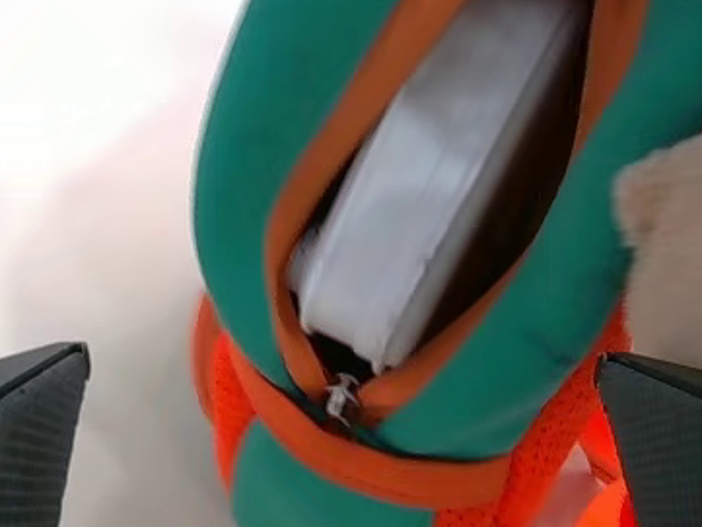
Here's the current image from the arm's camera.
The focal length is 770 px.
Estimate depth: the spot at (314, 316).
Answer:
129 mm.
For this image, determine the depth of the white box at (446, 174).
Answer:
117 mm.
Any idea how far the spot at (314, 316) is from the white box at (446, 174)?
Answer:
33 mm.
What depth does the camera see the spot at (253, 312) at?
Answer:
135 mm.
